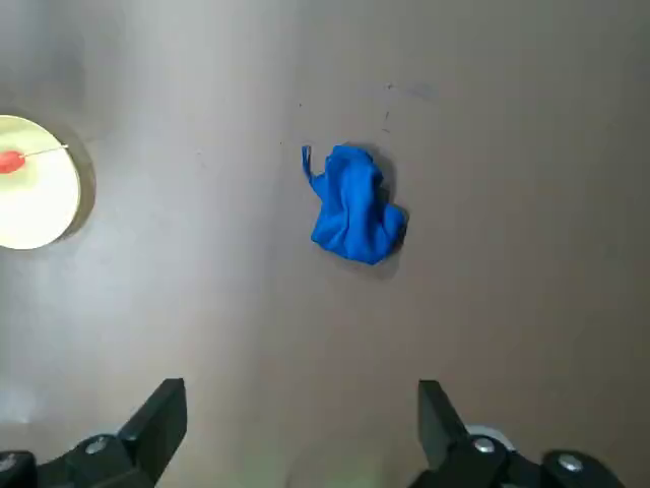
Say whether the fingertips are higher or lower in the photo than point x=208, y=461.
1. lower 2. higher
2
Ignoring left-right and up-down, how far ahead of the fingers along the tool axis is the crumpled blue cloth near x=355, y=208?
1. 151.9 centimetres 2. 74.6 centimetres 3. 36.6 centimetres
3
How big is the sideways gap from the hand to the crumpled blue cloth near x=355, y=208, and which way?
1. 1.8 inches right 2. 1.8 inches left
1
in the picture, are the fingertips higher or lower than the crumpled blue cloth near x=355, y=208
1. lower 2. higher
1
